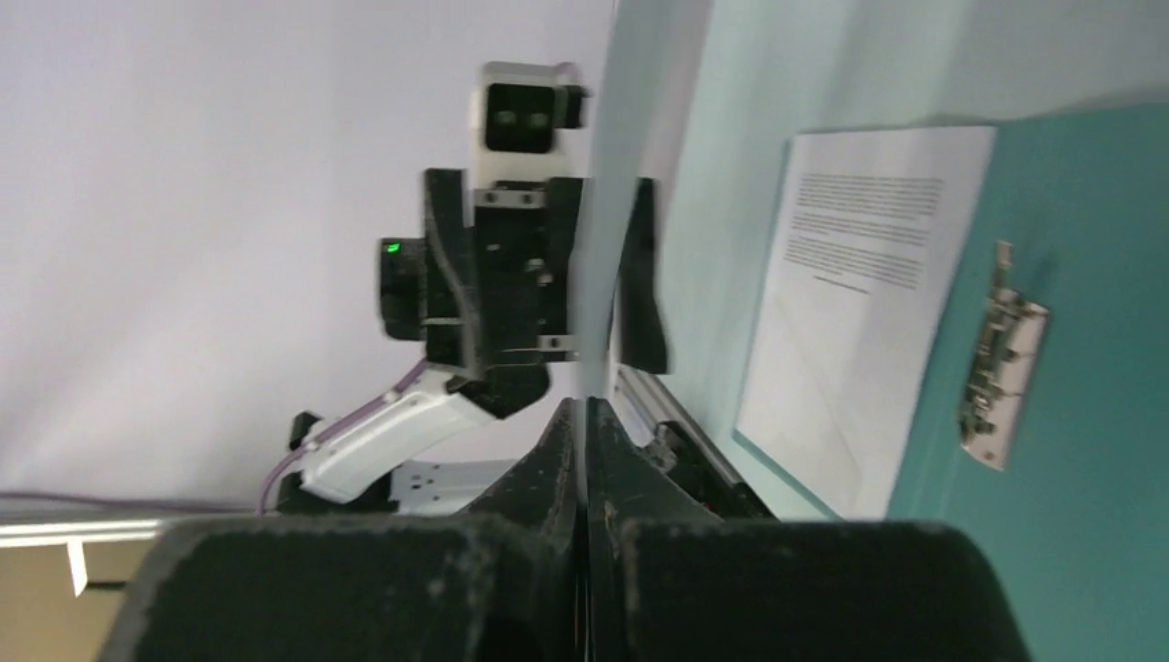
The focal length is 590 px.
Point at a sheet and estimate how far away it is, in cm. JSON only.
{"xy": [855, 290], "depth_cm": 47.0}
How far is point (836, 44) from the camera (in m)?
0.50
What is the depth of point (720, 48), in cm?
69.7
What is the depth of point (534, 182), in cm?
32.9
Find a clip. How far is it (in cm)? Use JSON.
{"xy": [1004, 352], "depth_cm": 34.8}
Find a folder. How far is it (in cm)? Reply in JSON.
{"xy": [1089, 359], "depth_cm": 30.4}
